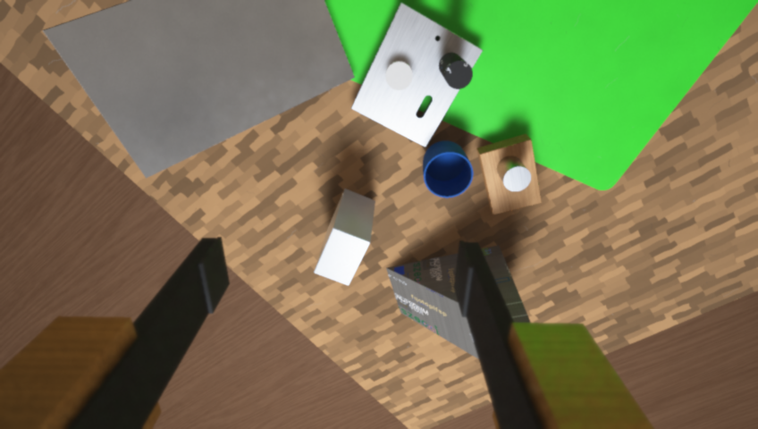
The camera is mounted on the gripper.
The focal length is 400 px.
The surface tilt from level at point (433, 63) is 0°.
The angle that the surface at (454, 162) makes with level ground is 0°.
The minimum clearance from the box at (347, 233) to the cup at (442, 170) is 6.1 cm.
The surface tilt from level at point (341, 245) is 0°.
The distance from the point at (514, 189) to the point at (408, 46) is 15.8 cm.
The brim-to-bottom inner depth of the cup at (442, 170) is 3.5 cm.
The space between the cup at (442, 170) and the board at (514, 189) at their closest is 1.1 cm.
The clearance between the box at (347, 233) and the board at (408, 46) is 8.1 cm.
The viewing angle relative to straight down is 28°.
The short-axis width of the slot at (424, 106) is 0.8 cm.
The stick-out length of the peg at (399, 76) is 0.8 cm.
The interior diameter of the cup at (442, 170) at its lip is 4.3 cm.
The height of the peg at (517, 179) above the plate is 2.9 cm.
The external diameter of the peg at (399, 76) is 2.4 cm.
